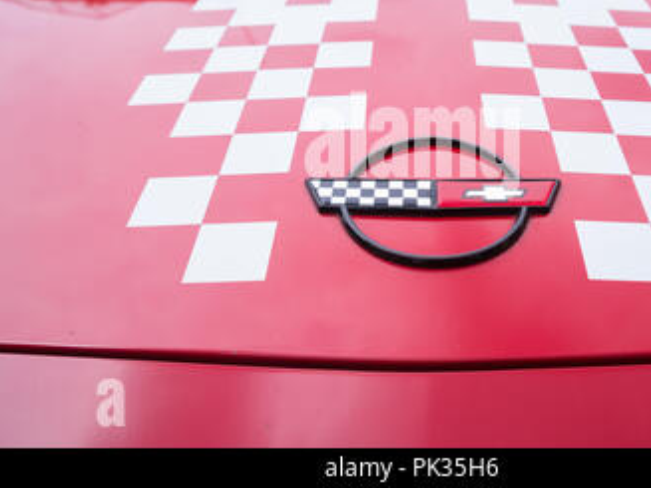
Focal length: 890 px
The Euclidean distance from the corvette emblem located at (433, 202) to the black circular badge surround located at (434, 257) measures 4.0 cm.
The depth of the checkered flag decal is 49.1 cm.
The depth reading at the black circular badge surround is 46.1 cm.
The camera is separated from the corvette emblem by 49.0 cm.
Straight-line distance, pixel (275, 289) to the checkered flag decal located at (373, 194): 7.7 cm.
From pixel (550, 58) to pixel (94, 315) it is 32.5 cm.
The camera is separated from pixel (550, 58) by 59.3 cm.
